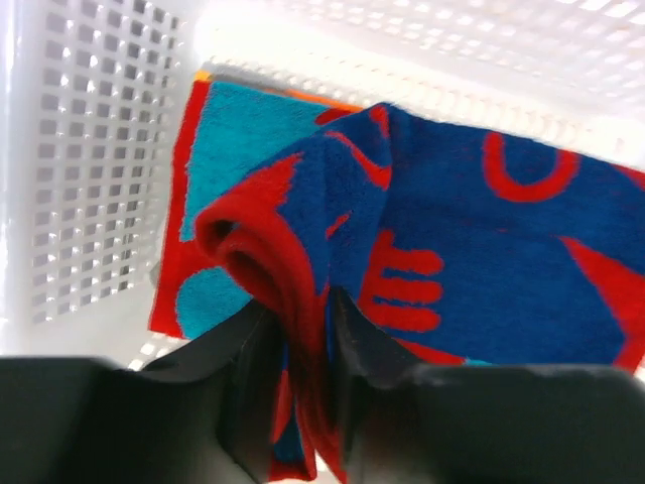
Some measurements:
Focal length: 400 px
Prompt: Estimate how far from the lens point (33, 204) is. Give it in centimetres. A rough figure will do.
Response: about 17 cm

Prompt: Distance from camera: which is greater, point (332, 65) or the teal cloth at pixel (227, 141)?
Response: point (332, 65)

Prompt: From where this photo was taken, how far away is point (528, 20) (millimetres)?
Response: about 183 mm

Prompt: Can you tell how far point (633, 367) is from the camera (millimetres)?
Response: about 187 mm

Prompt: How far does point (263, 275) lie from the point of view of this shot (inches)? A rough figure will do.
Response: about 5 in

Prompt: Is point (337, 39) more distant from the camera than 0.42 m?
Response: nope

